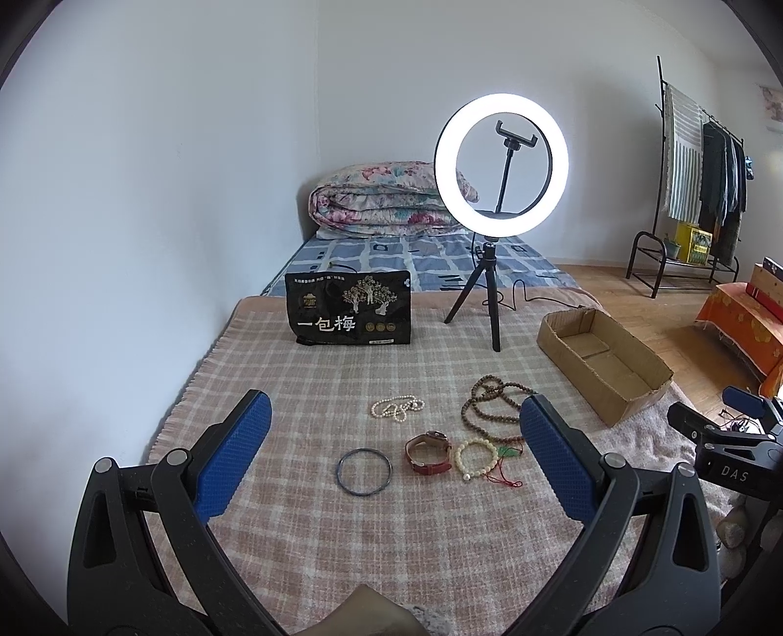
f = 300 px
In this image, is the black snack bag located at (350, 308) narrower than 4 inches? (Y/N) N
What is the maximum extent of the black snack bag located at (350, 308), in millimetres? 233 millimetres
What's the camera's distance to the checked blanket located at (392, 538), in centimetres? 25.7 centimetres
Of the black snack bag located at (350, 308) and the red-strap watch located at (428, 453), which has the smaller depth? the red-strap watch
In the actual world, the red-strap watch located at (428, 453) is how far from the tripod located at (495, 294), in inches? 12.9 inches
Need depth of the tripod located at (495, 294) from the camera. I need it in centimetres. 55.5 centimetres
